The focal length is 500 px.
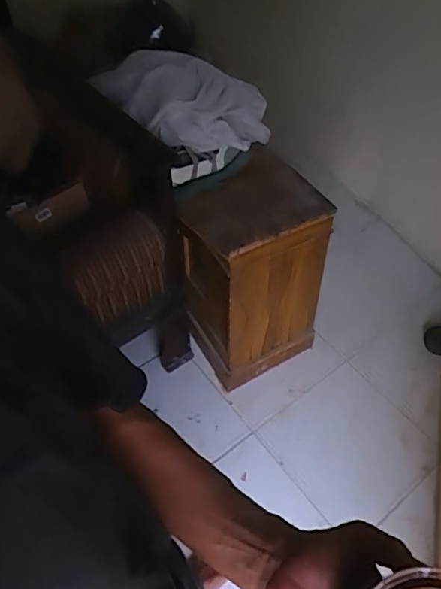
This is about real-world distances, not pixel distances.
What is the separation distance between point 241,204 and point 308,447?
743mm

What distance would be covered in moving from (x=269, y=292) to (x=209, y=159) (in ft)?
1.247

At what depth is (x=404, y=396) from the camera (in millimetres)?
1536

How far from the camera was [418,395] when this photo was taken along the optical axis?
5.031ft

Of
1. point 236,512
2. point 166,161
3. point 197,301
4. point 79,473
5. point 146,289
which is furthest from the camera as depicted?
point 197,301

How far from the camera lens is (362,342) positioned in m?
1.644

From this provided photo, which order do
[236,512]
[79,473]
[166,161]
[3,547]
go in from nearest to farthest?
[3,547]
[79,473]
[236,512]
[166,161]

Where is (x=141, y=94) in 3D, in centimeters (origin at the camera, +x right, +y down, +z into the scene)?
(-20.5, -52.1, 128.0)

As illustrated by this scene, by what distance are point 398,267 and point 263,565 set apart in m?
1.556

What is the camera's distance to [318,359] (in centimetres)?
162.6

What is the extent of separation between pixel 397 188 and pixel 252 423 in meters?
1.121

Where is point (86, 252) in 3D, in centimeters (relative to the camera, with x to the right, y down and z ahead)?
(-36.6, -11.7, 138.2)

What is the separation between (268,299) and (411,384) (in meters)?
0.581

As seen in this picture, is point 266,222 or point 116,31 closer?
point 266,222

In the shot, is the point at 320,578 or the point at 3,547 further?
the point at 320,578

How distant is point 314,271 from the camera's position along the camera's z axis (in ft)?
4.459

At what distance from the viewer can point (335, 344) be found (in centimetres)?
164.4

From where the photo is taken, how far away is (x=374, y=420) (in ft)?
4.977

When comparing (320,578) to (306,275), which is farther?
(306,275)

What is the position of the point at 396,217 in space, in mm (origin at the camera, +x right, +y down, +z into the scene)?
(747, -329, 2055)

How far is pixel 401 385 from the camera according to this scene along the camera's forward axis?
1.558 meters

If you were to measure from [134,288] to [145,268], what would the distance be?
7.3 centimetres

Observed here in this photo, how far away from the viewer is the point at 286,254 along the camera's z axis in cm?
124.9
